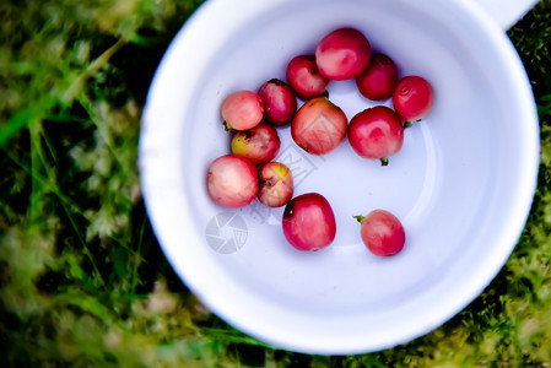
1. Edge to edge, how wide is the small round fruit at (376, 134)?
roughly 0.014 meters
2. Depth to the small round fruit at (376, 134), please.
roughly 0.211 meters
